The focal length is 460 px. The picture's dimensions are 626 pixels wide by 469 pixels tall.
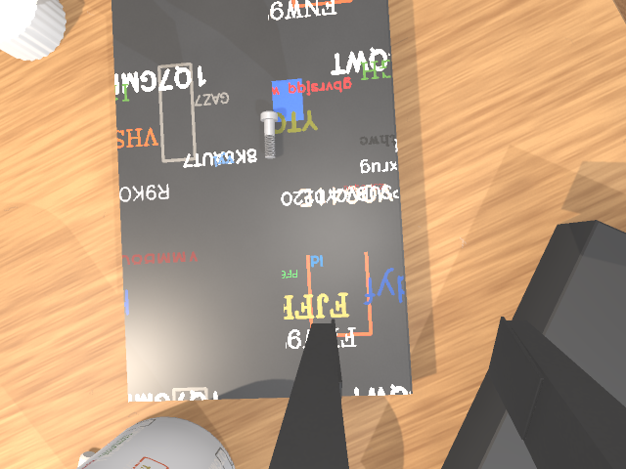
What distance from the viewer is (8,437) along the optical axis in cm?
24.3

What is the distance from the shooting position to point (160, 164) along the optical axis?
8.67 inches

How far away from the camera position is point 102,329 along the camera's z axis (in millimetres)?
240

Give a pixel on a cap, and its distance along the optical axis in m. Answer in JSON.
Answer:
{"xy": [30, 27], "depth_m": 0.226}

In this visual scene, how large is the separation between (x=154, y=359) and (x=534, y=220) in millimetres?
193

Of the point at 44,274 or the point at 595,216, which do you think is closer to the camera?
the point at 595,216

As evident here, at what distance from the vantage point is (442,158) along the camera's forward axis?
0.742 ft

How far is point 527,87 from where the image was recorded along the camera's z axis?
223mm

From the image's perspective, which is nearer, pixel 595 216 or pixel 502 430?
pixel 502 430

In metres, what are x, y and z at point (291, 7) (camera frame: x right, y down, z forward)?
(-0.010, -0.107, 0.216)

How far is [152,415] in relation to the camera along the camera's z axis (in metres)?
0.236

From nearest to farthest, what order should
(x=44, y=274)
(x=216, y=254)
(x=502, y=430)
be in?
(x=502, y=430)
(x=216, y=254)
(x=44, y=274)

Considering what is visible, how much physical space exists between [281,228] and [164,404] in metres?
0.111

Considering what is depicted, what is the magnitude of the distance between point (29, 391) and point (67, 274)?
0.213 ft

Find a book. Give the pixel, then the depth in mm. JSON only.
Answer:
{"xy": [247, 215], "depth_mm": 216}

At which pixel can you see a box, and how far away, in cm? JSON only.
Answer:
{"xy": [573, 320], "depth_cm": 18.2}

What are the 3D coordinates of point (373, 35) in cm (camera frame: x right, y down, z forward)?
(2.8, -9.2, 21.2)

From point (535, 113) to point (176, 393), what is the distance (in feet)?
0.712

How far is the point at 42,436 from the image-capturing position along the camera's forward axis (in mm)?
241

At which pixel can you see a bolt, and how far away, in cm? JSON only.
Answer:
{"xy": [269, 132], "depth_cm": 20.9}

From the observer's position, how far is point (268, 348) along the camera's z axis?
213mm
